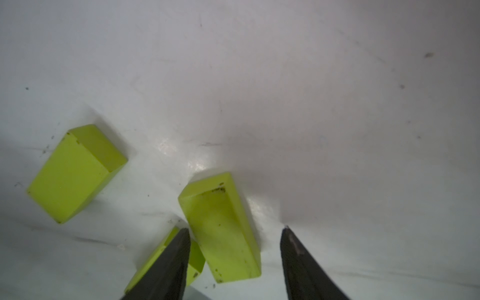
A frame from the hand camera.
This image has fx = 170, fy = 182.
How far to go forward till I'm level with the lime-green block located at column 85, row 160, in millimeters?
Approx. 17mm.
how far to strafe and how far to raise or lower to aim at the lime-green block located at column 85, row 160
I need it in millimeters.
You'd go 80mm left and 37mm up.
